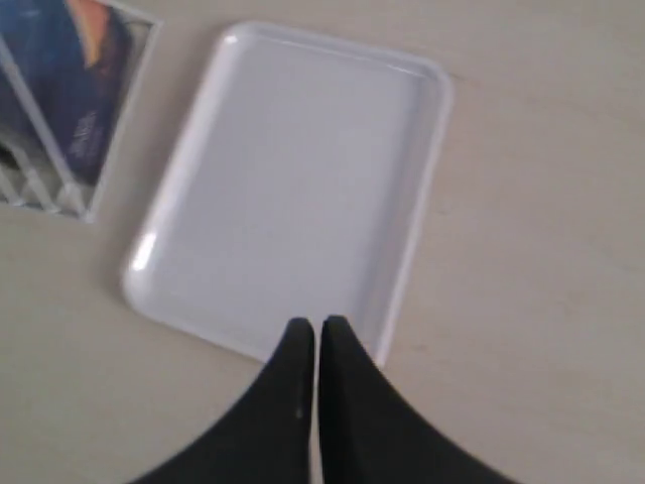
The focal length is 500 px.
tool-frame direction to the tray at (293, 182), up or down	down
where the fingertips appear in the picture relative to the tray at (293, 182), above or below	below
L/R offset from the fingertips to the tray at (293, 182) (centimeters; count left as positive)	1.8
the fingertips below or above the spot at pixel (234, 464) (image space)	above
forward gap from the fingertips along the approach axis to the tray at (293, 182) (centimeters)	27.1
